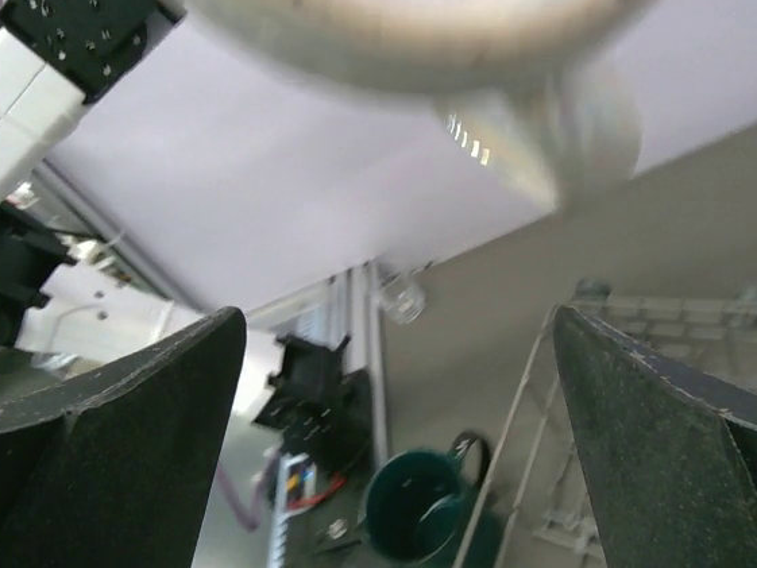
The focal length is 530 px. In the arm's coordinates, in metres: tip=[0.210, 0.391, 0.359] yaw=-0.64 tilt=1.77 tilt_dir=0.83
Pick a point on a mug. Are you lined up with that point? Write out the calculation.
Mug: pixel (421, 499)
Spot straight below the gripper: below the picture
Offset right in the picture ~ -0.128 m
Offset up in the picture ~ 0.124 m
Picture right, in the arm's axes = (cos(yaw), sin(yaw)) = (cos(-0.64), sin(-0.64)) = (0.802, -0.597)
Picture up, in the arm's axes = (-sin(yaw), cos(yaw)) = (0.597, 0.802)
Move = offset right * picture right + offset up * picture up = -0.128 * (0.802, -0.597) + 0.124 * (0.597, 0.802) = (-0.029, 0.176) m
Goal = tip + move = (0.210, 0.391) + (-0.029, 0.176) = (0.181, 0.567) m
Distance to move = sqrt((-0.029)**2 + 0.176**2) = 0.178 m
Lined up (within 0.02 m)? 0.178 >= 0.02, so no
